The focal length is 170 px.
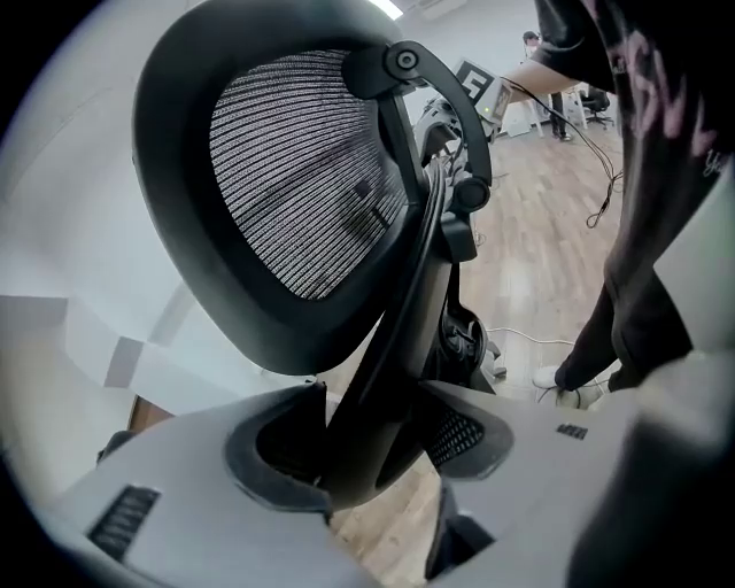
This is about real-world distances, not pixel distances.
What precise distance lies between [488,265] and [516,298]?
359 millimetres

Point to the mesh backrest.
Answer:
[292, 194]

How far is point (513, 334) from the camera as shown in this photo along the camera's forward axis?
834 millimetres

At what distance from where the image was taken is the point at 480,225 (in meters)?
1.462

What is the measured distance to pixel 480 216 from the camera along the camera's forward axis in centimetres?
152.0

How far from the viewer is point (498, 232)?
1.276m

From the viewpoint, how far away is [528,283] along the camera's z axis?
0.917 m

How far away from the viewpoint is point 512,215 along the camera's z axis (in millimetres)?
1266

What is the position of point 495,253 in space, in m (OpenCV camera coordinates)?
(1.031, -0.328, 1.203)

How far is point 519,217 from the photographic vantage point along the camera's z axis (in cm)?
120.6

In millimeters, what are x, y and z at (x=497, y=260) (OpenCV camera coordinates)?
(1014, -262, 1161)

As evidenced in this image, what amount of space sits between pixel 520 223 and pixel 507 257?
1.440ft

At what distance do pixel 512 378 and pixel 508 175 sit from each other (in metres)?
2.370

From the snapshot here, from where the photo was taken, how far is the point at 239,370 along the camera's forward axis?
1.288 meters

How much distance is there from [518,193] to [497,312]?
1.459 m
